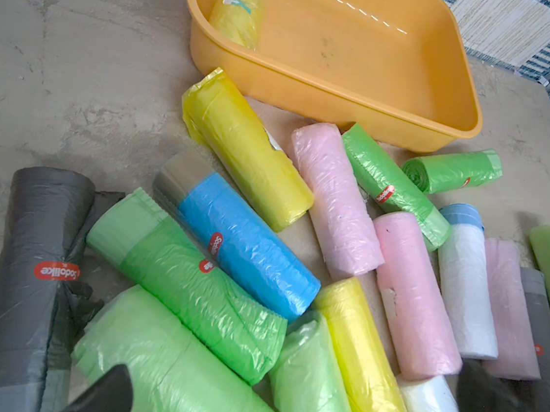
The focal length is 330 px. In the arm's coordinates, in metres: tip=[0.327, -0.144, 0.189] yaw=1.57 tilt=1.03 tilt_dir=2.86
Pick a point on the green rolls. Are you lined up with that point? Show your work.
Green rolls: pixel (187, 377)
Where the gripper would land if lowered vertically: (207, 379)
Error right in the image: about -0.012 m
Error up in the image: about 0.000 m
Image right, in the arm's axes = (cos(yaw), sin(yaw)) = (cos(1.57), sin(1.57)) = (0.001, 1.000)
Image up, in the arm's axes = (-sin(yaw), cos(yaw)) = (-1.000, 0.001)
Move = error right * image right + error up * image up = -0.012 * (0.001, 1.000) + 0.000 * (-1.000, 0.001) = (0.000, -0.012) m
Goal = tip + move = (0.327, -0.144) + (0.000, -0.012) = (0.327, -0.156) m
Length of the move = sqrt(0.000^2 + (-0.012)^2) = 0.012 m
Lined up (within 0.02 m)? 0.012 < 0.02, so yes
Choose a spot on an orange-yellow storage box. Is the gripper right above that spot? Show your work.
Orange-yellow storage box: pixel (350, 37)
Where the gripper would land if lowered vertically: (207, 379)
Error right in the image: about 0.150 m
Error up in the image: about 0.387 m
Image right, in the arm's axes = (cos(yaw), sin(yaw)) = (cos(1.57), sin(1.57)) = (0.001, 1.000)
Image up, in the arm's axes = (-sin(yaw), cos(yaw)) = (-1.000, 0.001)
Move = error right * image right + error up * image up = 0.150 * (0.001, 1.000) + 0.387 * (-1.000, 0.001) = (-0.387, 0.150) m
Goal = tip + move = (0.327, -0.144) + (-0.387, 0.150) = (-0.060, 0.006) m
Length of the move = sqrt((-0.387)^2 + 0.150^2) = 0.415 m
Lined up (within 0.02 m)? 0.415 >= 0.02, so no
